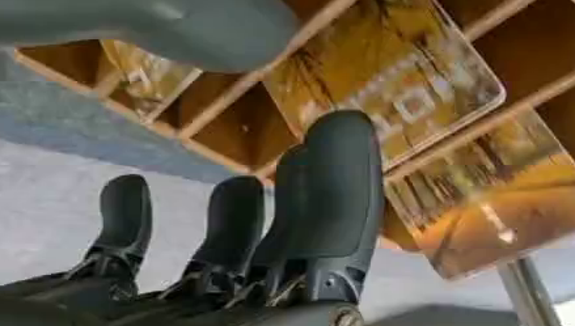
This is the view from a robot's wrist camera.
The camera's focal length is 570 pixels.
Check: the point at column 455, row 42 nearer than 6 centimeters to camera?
no
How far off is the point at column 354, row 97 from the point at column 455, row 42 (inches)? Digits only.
1.2
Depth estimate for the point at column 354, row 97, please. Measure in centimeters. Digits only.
16.6
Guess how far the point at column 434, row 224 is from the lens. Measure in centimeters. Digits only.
19.4
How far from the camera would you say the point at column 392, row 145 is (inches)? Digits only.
6.2
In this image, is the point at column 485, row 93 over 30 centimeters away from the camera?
no
